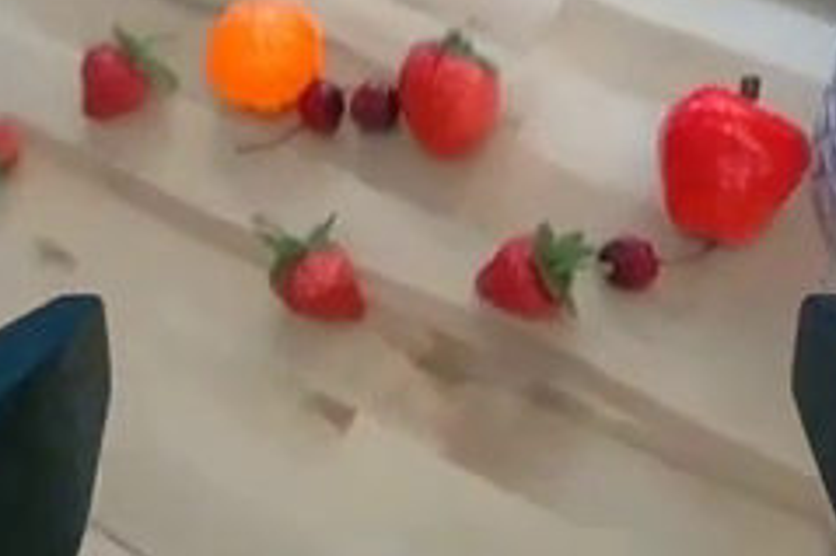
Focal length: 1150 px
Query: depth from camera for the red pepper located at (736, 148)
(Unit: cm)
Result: 42.9
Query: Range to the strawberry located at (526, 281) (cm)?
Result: 43.9
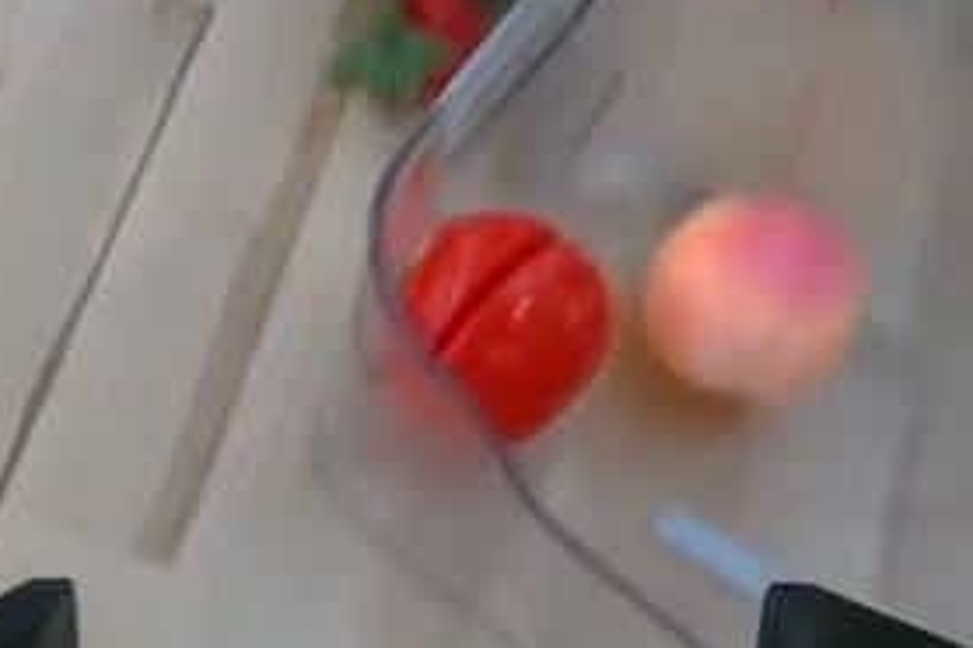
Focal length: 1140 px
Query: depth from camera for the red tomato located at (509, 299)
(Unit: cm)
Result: 24.8
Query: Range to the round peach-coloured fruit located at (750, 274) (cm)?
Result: 27.6
